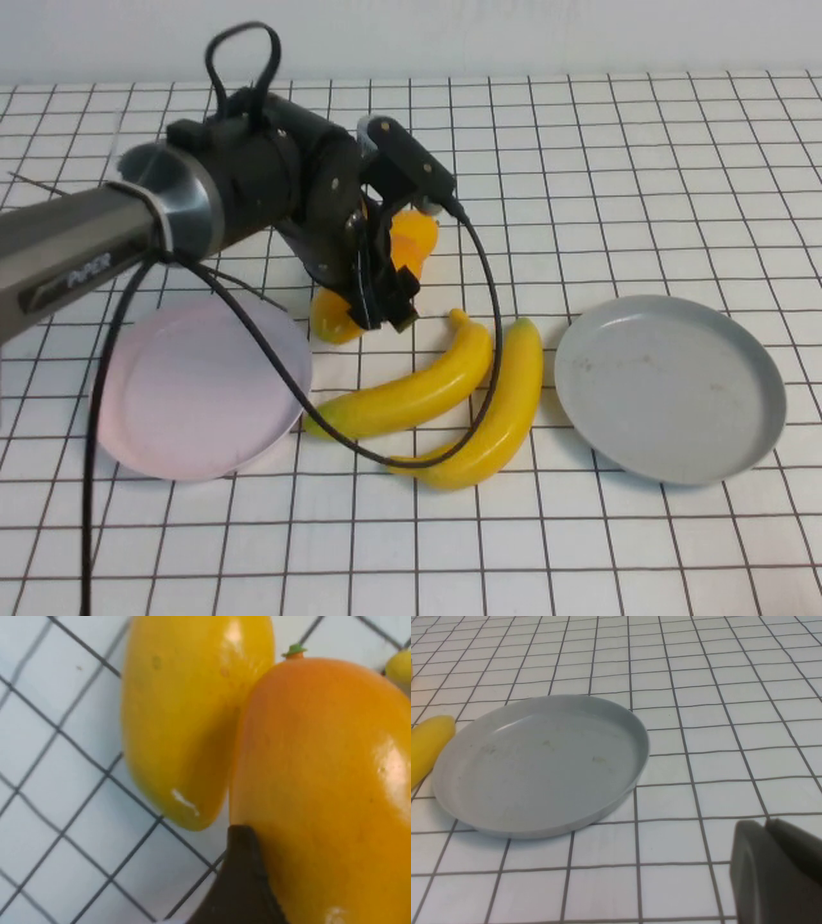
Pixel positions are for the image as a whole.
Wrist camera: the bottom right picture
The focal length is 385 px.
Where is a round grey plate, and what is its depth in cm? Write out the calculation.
Position in the image: (540, 767)
Endpoints: (432, 781), (648, 754)
Size in pixels = √((648 - 432)² + (781 - 754)²) = 218 px
Real size ≈ 17.6 cm
Distance from the camera = focal length · real size / size in pixels = 385 · 17.6 / 218 = 31.1 cm
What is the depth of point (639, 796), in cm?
30.2
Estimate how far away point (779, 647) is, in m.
0.47
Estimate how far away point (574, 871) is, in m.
0.26
